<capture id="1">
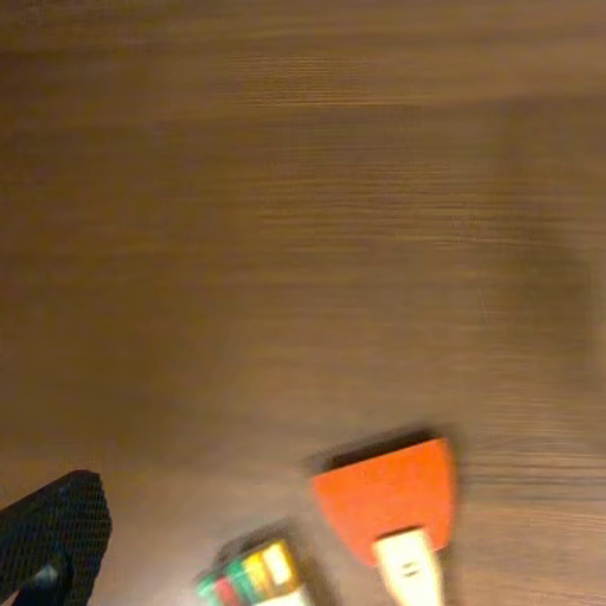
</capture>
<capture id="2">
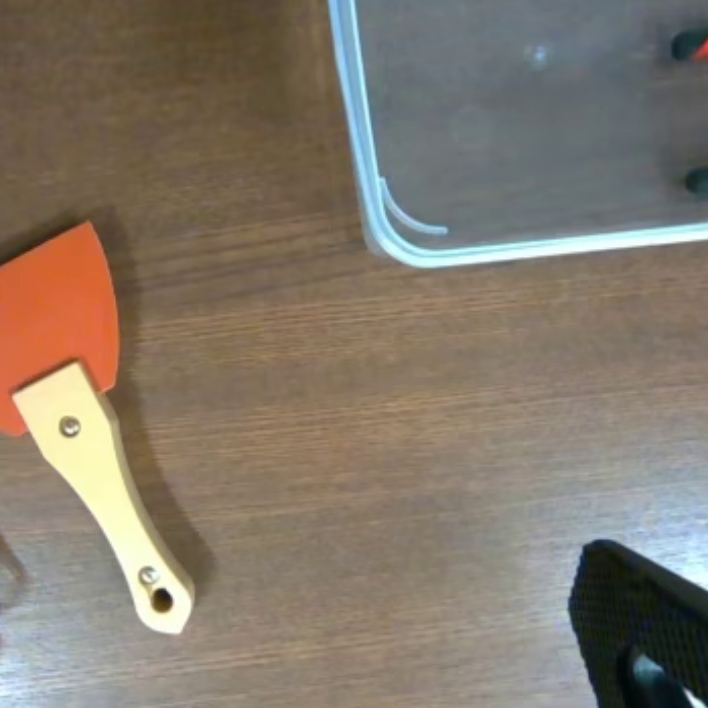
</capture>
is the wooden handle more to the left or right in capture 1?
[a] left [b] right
[b]
